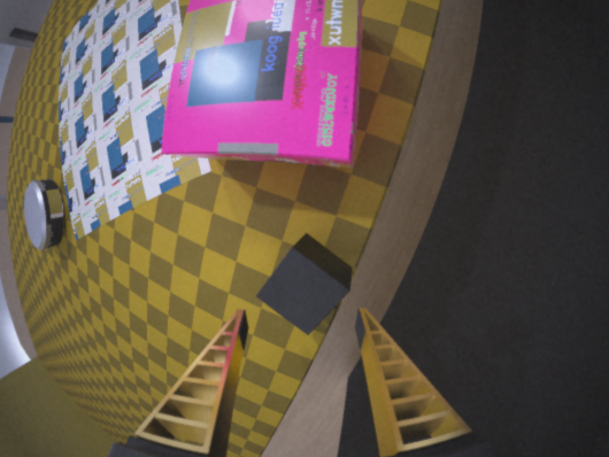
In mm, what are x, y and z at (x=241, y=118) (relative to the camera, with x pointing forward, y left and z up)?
(97, 25, 45)

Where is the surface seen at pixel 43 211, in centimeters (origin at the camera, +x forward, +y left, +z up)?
(18.0, 28.7, 1.9)

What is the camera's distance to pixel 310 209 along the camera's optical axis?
152 mm

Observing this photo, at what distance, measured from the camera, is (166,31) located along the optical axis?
5.88 inches

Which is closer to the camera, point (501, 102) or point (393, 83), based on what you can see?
point (393, 83)

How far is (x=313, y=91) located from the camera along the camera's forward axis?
3.50 inches

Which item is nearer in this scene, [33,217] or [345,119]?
[345,119]

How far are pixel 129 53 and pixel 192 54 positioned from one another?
14.7 cm

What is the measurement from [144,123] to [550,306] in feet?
1.38

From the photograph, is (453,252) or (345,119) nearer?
(345,119)

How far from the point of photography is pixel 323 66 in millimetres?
86

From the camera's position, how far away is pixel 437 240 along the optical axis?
607mm

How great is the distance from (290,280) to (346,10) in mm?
127

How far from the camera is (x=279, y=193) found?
15.5 cm

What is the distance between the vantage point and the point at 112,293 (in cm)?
21.1

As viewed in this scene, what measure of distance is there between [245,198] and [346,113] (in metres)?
0.09

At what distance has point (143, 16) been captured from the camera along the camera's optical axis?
0.494 ft
